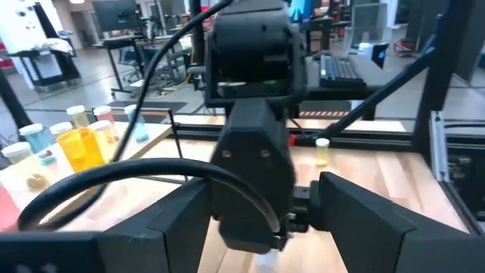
Looking at the image, how far left or right of the fingertips is the small blue bottle near x=140, y=133? Reply in plain English.
Answer: Relative to the jaws, the side-to-side position of the small blue bottle near x=140, y=133 is 19.5cm left.
What is the projected distance from the fingertips to the small blue bottle near x=140, y=133 along the approach direction? Reply in plain English.
Answer: To be level with the small blue bottle near x=140, y=133, the gripper must still advance 31.1cm.
